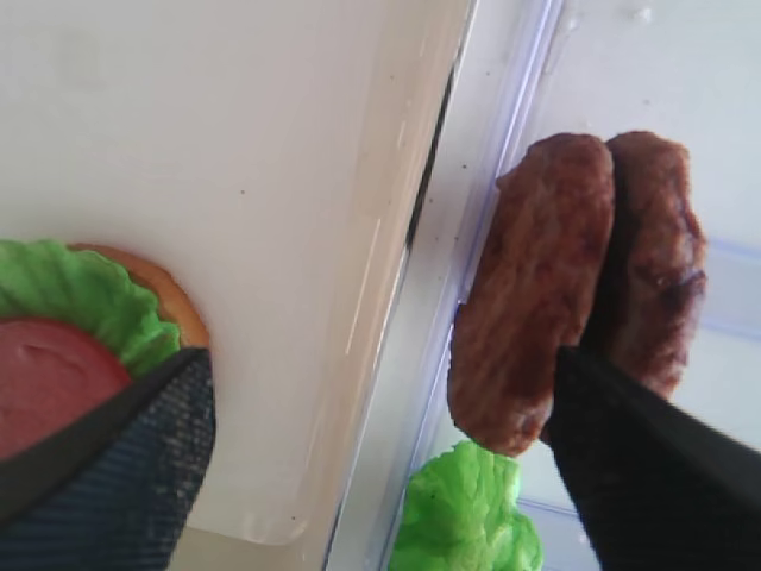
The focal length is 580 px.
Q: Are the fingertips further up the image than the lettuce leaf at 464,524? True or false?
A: true
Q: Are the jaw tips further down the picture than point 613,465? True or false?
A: false
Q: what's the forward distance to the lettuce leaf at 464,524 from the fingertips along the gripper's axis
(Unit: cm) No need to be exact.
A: 7 centimeters
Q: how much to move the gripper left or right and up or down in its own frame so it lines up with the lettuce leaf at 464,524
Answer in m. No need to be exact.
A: 0.03 meters right / 0.11 meters down
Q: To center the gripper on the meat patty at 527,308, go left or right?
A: right
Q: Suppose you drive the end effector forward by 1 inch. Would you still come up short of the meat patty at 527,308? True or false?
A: false
